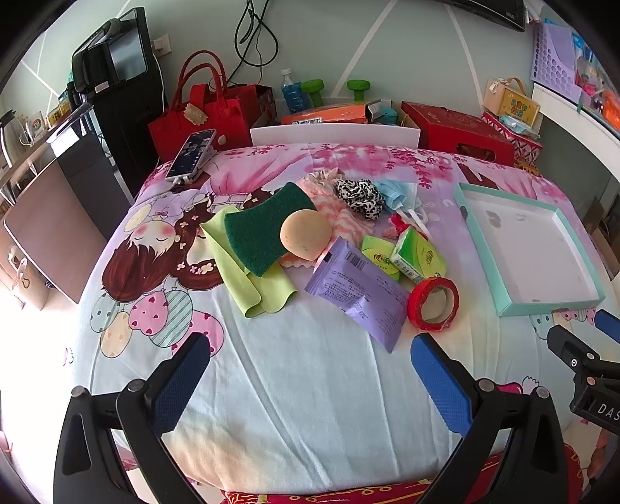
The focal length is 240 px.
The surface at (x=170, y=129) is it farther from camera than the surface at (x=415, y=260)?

Yes

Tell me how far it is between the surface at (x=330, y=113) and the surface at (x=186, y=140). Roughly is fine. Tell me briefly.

About 35 centimeters.

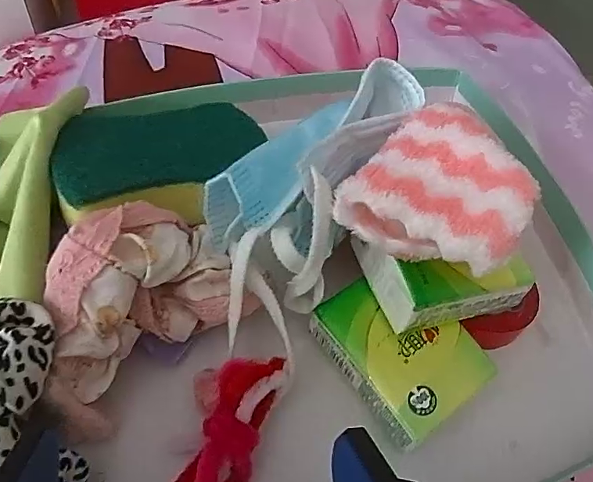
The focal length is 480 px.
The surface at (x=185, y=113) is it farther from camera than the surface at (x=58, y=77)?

No

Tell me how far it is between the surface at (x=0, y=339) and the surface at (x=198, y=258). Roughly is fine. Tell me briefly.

About 7 centimeters.

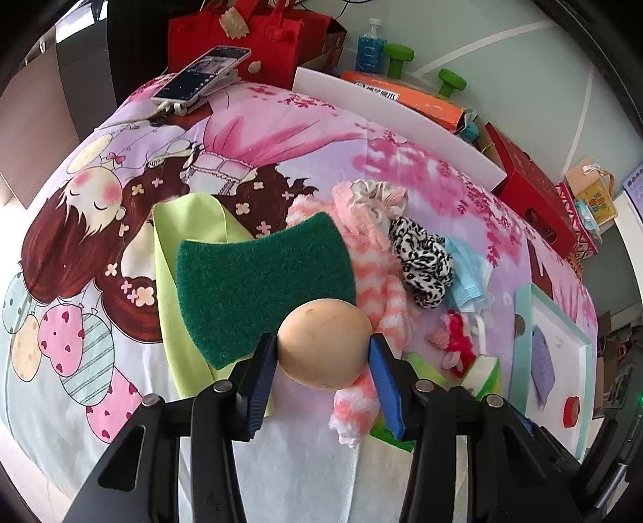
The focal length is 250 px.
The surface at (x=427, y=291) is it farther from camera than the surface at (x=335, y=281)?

Yes

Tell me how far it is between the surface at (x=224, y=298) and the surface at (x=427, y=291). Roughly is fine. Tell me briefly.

About 14 centimeters.

